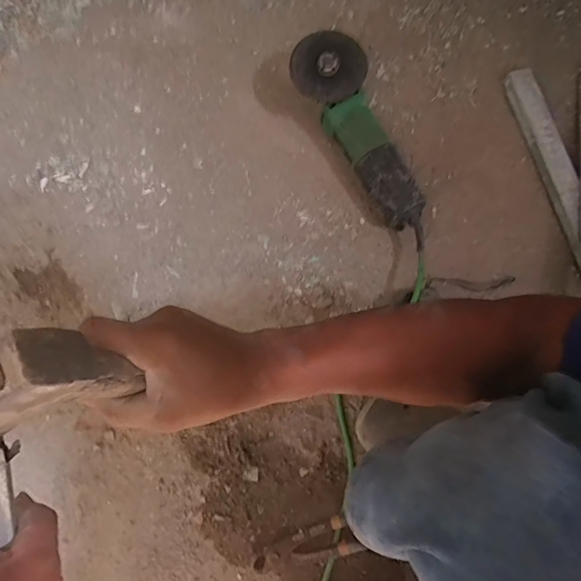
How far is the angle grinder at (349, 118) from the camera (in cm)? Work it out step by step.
Edge pixels: (304, 37), (421, 215)
Physical size ≈ 28.3 cm
Size in the image = sqrt((421 - 304)^2 + (215 - 37)^2) = 213 px
Focal length ≈ 440 px
Depth = focal length * physical size / size in the image = 440 * 28.3 / 213 = 58.5 cm
